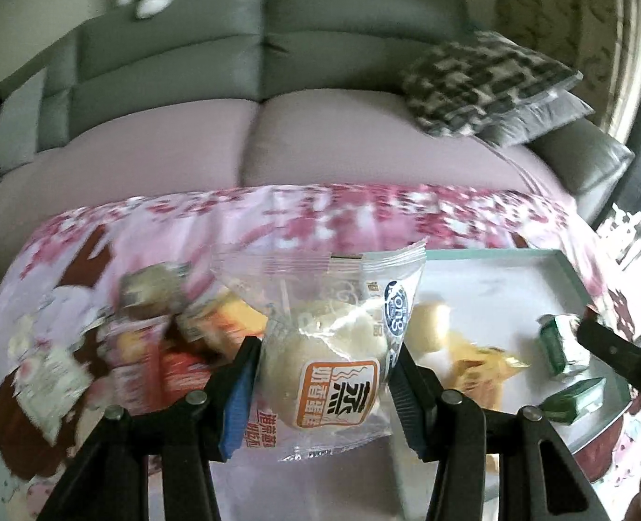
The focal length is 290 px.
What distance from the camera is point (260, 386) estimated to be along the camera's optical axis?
0.297ft

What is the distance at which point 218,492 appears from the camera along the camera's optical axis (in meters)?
0.14

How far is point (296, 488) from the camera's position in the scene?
0.15 m

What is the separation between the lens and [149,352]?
171 millimetres

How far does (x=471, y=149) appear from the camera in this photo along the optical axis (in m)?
0.50

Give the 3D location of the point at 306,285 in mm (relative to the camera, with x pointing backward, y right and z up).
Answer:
(-93, -4, -8)

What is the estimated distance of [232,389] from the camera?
0.08 meters

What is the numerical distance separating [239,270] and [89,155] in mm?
753

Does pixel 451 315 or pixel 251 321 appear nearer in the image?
pixel 251 321

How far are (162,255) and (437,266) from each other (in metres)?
0.30

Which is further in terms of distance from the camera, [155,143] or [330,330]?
[155,143]

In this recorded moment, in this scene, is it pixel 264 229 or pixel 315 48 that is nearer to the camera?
pixel 264 229

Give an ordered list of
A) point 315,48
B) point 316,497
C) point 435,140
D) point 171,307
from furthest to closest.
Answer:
point 315,48 → point 435,140 → point 171,307 → point 316,497

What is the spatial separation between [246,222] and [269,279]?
252mm

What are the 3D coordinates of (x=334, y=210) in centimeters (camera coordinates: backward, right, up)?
(-35.2, 1.7, 6.2)

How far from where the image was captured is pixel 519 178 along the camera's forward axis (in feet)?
1.57

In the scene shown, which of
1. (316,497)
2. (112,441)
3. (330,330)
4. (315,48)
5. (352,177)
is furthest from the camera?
(315,48)

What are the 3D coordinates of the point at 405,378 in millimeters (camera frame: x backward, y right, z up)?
(-87, 28, -39)

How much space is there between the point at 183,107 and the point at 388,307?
862 millimetres

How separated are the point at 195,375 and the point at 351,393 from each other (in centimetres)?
12.5

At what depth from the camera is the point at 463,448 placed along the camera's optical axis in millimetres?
52

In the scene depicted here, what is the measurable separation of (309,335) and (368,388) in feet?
0.10

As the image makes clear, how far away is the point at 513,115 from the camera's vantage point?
46.5 centimetres
